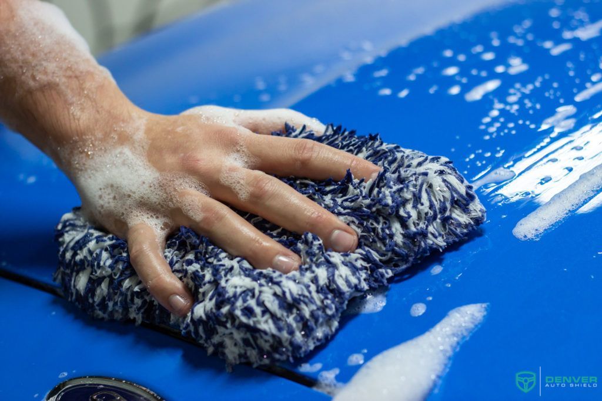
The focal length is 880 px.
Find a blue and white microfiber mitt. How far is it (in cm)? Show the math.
Pixel: (268, 294)
Endpoints: (87, 312), (478, 201)
Apparent span = sqrt((478 - 87)^2 + (312 - 201)^2) = 406 px
True span ≈ 23.0 cm
Distance from the camera = focal length * true span / apparent span = 880 * 23.0 / 406 = 49.9 cm
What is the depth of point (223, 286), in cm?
47.5
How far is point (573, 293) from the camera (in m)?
0.465
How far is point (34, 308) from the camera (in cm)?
56.4
